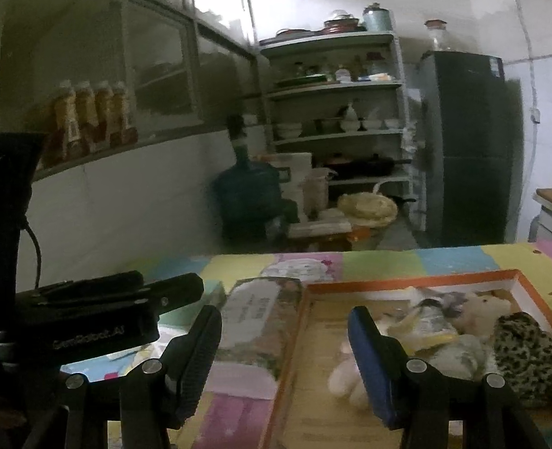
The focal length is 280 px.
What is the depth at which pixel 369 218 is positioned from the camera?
1.243 metres

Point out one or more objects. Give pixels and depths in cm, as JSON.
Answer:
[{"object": "tissue pack", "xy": [252, 323], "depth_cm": 25.2}, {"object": "box", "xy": [384, 283], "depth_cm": 32.0}]

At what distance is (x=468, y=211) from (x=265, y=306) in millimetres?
1967

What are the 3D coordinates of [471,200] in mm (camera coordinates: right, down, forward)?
(1386, -187, 1625)

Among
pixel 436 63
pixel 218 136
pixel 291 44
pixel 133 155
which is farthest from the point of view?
pixel 291 44

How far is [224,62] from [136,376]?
6.093ft

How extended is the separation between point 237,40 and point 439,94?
1393mm

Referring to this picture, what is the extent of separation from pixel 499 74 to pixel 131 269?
2.204m

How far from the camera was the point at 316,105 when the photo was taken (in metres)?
2.052

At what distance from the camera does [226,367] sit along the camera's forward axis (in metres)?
0.213

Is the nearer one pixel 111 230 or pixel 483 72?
pixel 111 230

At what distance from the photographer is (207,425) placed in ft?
0.659

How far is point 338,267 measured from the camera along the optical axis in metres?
0.437

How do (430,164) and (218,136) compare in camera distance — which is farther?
(430,164)

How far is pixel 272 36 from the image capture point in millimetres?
2005

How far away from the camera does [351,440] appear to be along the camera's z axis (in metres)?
0.167

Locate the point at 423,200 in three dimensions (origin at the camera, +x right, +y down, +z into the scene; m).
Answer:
(1.229, -0.211, 2.101)

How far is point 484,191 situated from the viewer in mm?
1582
